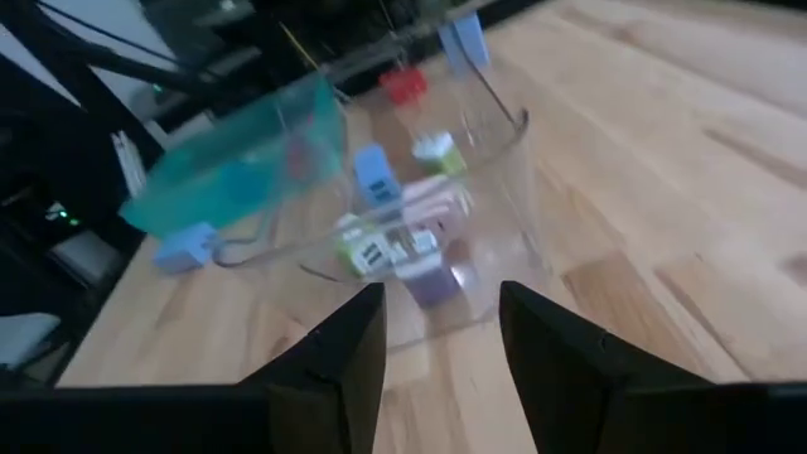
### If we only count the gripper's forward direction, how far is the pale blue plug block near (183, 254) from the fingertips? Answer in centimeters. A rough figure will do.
29 centimeters

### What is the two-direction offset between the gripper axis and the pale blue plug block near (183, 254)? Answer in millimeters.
250 millimeters to the left; 120 millimeters down

